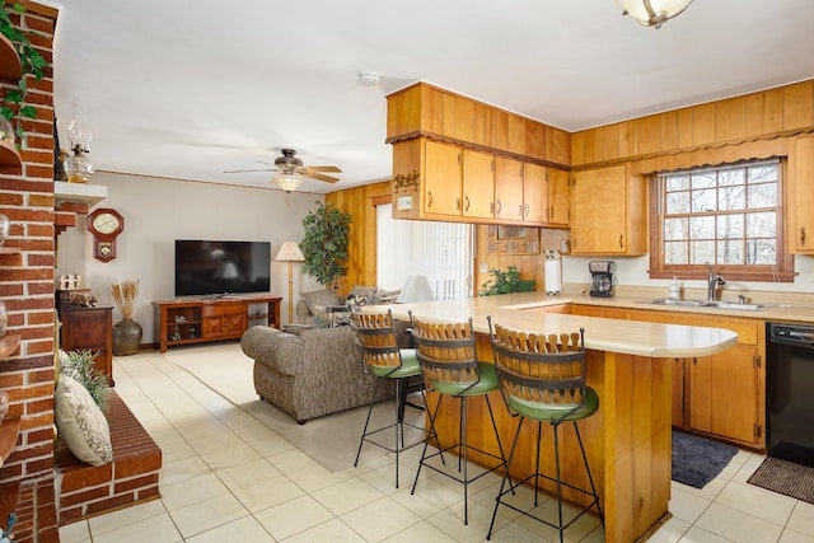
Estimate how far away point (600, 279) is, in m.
4.426
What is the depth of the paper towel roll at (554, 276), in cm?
466.4
